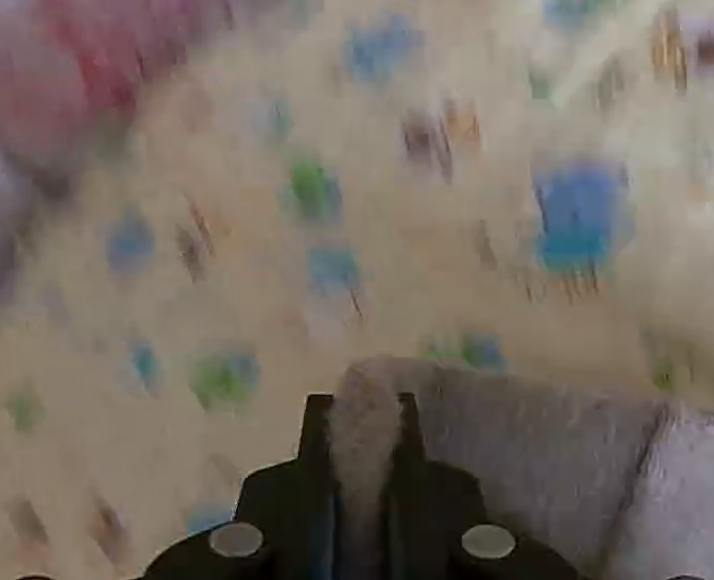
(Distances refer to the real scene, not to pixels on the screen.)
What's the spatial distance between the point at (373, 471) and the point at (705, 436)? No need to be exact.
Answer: ~2 in
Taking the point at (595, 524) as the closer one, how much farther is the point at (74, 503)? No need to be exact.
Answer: ~5 in
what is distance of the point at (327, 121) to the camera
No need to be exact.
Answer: ~10 in
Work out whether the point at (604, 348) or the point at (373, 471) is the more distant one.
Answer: the point at (604, 348)
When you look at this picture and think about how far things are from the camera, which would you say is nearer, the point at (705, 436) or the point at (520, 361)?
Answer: the point at (705, 436)
